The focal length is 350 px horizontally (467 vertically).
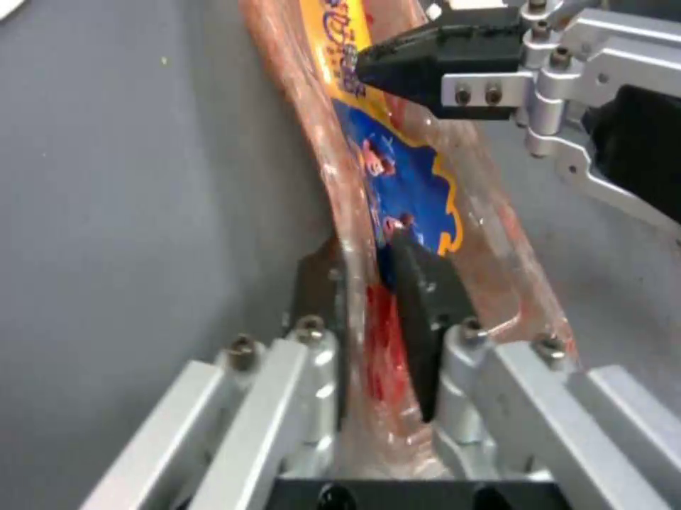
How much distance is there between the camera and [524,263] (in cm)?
17.6

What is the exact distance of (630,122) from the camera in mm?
106

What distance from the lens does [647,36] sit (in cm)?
9.9

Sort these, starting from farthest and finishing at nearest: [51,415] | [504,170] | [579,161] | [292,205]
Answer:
[504,170] > [292,205] > [579,161] > [51,415]

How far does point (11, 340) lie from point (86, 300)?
0.062ft

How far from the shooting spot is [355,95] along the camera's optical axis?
6.03 inches

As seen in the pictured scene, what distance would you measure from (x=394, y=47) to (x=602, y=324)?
158mm

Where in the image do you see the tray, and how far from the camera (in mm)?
[419, 184], 156 mm

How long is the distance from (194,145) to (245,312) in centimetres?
5.8

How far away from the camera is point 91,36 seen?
0.144 meters

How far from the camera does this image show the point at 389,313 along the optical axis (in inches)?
5.24

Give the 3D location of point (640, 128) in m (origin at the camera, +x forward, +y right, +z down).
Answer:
(0.104, 0.091, -0.029)

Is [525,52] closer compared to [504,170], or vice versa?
[525,52]

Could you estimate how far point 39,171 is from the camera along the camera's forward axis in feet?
0.382

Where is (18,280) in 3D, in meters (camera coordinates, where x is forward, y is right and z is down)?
(0.103, -0.098, 0.006)

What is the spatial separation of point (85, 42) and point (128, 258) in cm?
7.9

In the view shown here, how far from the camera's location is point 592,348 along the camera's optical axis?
176 mm

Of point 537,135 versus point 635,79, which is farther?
point 537,135
